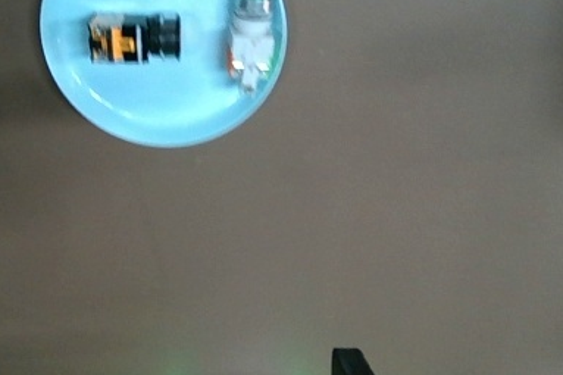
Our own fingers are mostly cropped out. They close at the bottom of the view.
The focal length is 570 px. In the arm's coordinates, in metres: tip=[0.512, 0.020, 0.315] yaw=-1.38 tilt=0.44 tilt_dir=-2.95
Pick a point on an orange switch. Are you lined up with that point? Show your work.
Orange switch: pixel (135, 38)
Where the gripper would land: (186, 18)
Offset right in the image: about -0.036 m
Offset up in the image: about -0.003 m
Image right, in the arm's axes = (cos(yaw), sin(yaw)) = (cos(-1.38), sin(-1.38)) = (0.190, -0.982)
Image up, in the arm's axes = (-sin(yaw), cos(yaw)) = (0.982, 0.190)
Move = offset right * image right + offset up * image up = -0.036 * (0.190, -0.982) + (-0.003) * (0.982, 0.190) = (-0.010, 0.035) m
Goal = tip + move = (0.512, 0.020) + (-0.010, 0.035) = (0.502, 0.055) m
Length of the move = sqrt((-0.010)^2 + 0.035^2) = 0.036 m
Lined up (within 0.02 m)? 0.036 >= 0.02, so no
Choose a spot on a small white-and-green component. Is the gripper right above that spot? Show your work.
Small white-and-green component: pixel (252, 36)
Where the gripper would land: (186, 18)
Offset right in the image: about 0.048 m
Offset up in the image: about -0.005 m
Image right, in the arm's axes = (cos(yaw), sin(yaw)) = (cos(-1.38), sin(-1.38)) = (0.190, -0.982)
Image up, in the arm's axes = (-sin(yaw), cos(yaw)) = (0.982, 0.190)
Move = offset right * image right + offset up * image up = 0.048 * (0.190, -0.982) + (-0.005) * (0.982, 0.190) = (0.004, -0.048) m
Goal = tip + move = (0.512, 0.020) + (0.004, -0.048) = (0.516, -0.028) m
Length of the move = sqrt(0.004^2 + (-0.048)^2) = 0.048 m
Lined up (within 0.02 m)? 0.048 >= 0.02, so no
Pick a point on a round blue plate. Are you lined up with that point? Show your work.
Round blue plate: pixel (94, 99)
Where the gripper would land: (186, 18)
Offset right in the image: about -0.078 m
Offset up in the image: about -0.064 m
Image right, in the arm's axes = (cos(yaw), sin(yaw)) = (cos(-1.38), sin(-1.38)) = (0.190, -0.982)
Image up, in the arm's axes = (-sin(yaw), cos(yaw)) = (0.982, 0.190)
Move = offset right * image right + offset up * image up = -0.078 * (0.190, -0.982) + (-0.064) * (0.982, 0.190) = (-0.078, 0.064) m
Goal = tip + move = (0.512, 0.020) + (-0.078, 0.064) = (0.434, 0.084) m
Length of the move = sqrt((-0.078)^2 + 0.064^2) = 0.101 m
Lined up (within 0.02 m)? 0.101 >= 0.02, so no
